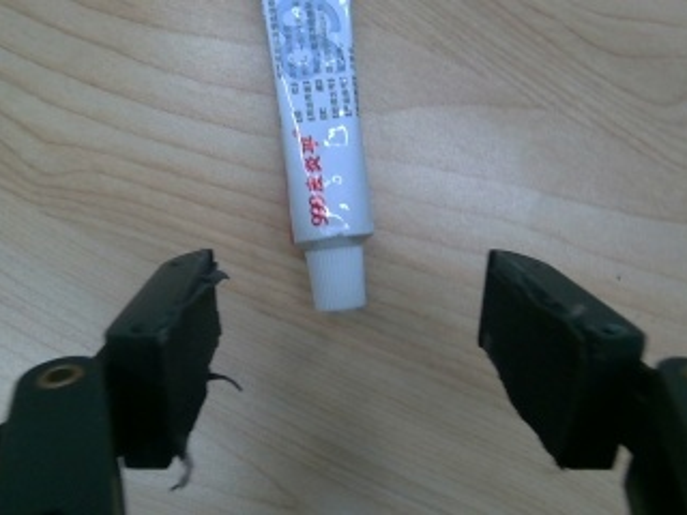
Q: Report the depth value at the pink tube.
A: I'd need a view that shows the pink tube, and this one doesn't.
Q: what is distance of the spot at (325, 269) to the camera
A: The camera is 11.6 centimetres from the spot at (325, 269).
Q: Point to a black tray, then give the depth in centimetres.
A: The camera can't see the black tray from here.
Q: What's the range from the camera to the spot at (458, 398)?
A: I'd say 13.8 centimetres.
